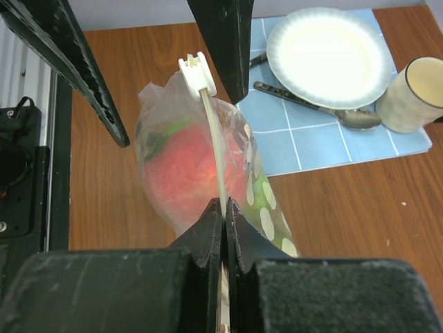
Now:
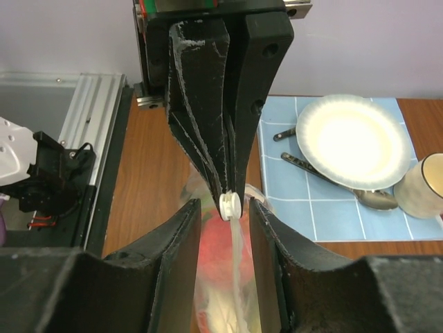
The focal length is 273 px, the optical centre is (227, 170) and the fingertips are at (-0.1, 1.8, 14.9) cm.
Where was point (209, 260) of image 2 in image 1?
[178, 187]
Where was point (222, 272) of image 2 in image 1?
[200, 199]
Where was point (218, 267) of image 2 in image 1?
[193, 194]
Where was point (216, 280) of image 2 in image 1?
[192, 213]
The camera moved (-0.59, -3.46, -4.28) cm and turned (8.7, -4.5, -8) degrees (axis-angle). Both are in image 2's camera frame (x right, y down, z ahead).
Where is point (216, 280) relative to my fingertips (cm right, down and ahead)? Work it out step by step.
In image 1: (192, 213)
Lens distortion: small
Corrected for the turn = (192, 213) rotated by (-8.7, 4.5, 8) degrees = (204, 252)
Disparity in y = 252 − 280 = -28 px
Pixels from centre = 252 − 170 = 82 px
Depth = (focal length × move down − pixels from centre × move ahead) / disparity = (273 × (-3.46) − 82 × (-4.28)) / (-28) = (-944.58 − (-350.96)) / (-28) = -593.62 / (-28) = 21.2 cm
Right of the camera = (x − centre x) × depth / focal length = (216 − 227) × 21.2 / 273 = -0.9 cm
Down from the camera = (y − centre y) × depth / focal length = (280 − 170) × 21.2 / 273 = 8.5 cm
From the fingertips = (right, down, depth) − fingertips = (-0.9, 8.5, 21.2) − (-0.1, 1.8, 14.9) = (-0.8, 6.7, 6.3) cm
Is that point where the fingertips would close? no
